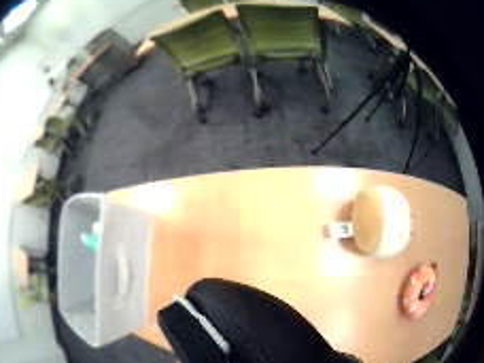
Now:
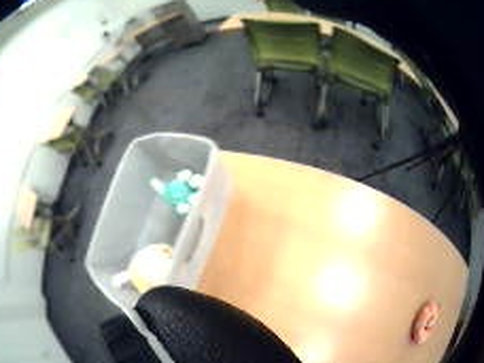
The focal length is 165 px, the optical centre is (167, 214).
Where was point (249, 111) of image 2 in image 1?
[193, 121]
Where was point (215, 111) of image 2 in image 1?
[163, 131]
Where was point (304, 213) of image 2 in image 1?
[219, 223]
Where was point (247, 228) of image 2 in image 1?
[169, 252]
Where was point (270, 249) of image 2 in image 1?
[194, 267]
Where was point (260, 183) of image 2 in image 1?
[172, 207]
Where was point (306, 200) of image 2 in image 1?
[218, 210]
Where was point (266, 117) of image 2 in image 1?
[210, 122]
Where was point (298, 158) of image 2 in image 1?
[247, 152]
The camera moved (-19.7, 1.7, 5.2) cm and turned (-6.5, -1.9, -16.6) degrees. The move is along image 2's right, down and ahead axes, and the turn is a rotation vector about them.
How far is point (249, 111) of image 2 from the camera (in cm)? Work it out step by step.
Match in image 1: (193, 121)
Lens distortion: too large to triangulate
Depth by eye ≈ 127.0 cm
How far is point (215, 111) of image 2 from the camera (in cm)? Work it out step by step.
Match in image 1: (163, 131)
Lens distortion: too large to triangulate
Depth by eye ≈ 144.5 cm
